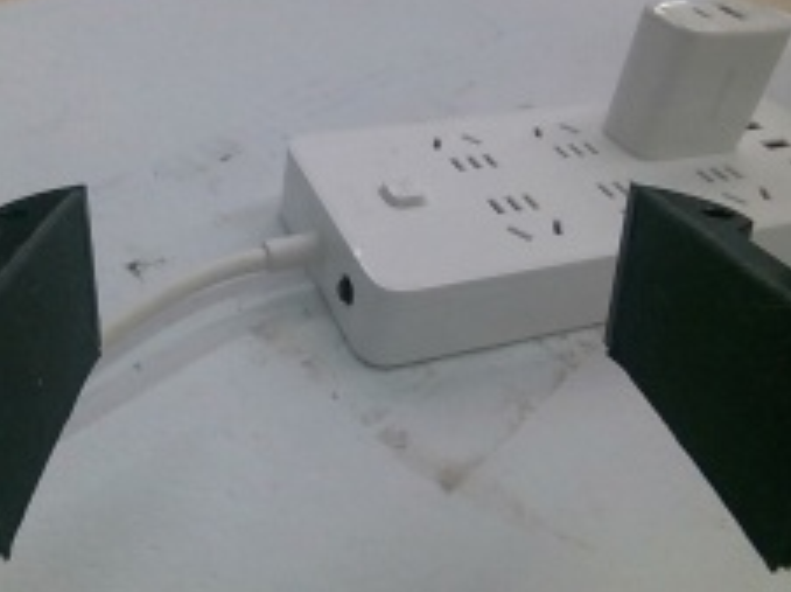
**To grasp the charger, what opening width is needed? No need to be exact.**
About 5 centimeters.

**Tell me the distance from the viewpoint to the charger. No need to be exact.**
About 25 centimeters.

